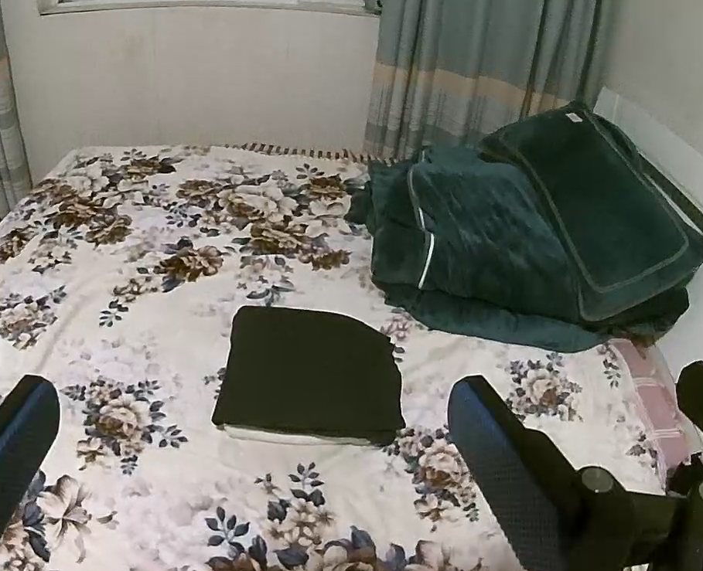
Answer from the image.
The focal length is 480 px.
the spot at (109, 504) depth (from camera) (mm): 587
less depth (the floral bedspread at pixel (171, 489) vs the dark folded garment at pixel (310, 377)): floral bedspread
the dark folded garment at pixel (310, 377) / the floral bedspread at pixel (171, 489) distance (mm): 298
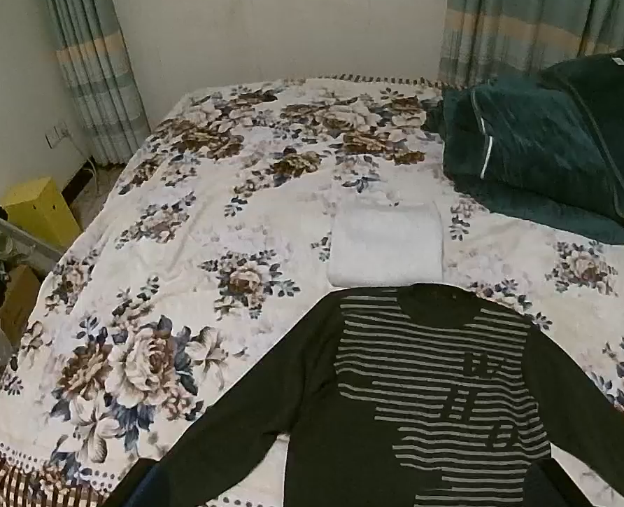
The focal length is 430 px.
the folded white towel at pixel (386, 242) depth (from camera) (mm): 916
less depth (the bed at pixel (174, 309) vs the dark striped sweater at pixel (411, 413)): dark striped sweater
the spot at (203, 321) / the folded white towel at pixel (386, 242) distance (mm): 419
